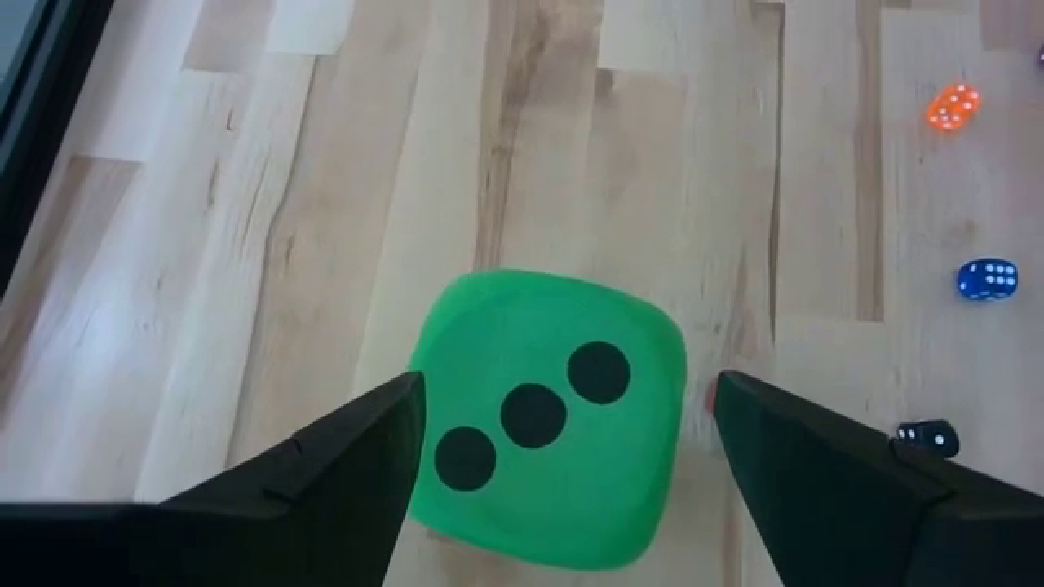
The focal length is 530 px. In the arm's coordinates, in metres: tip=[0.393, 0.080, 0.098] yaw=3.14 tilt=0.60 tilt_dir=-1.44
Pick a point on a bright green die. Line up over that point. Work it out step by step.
Bright green die: pixel (547, 414)
Going straight down, the gripper lands at: (576, 398)
Gap right in the image ≈ -0.008 m
Gap up in the image ≈ -0.005 m
Image right, in the arm's axes = (cos(yaw), sin(yaw)) = (cos(3.14), sin(3.14)) = (-1.000, 0.002)
Image up, in the arm's axes = (-sin(yaw), cos(yaw)) = (-0.002, -1.000)
Move = gap right · image right + gap up · image up = -0.008 · (-1.000, 0.002) + (-0.005) · (-0.002, -1.000) = (0.008, 0.005) m
Goal = tip + move = (0.393, 0.080) + (0.008, 0.005) = (0.401, 0.085) m
Distance to move = √(0.008² + 0.005²) = 0.009 m
Already lined up (within 0.02 m)? 0.009 < 0.02, so yes
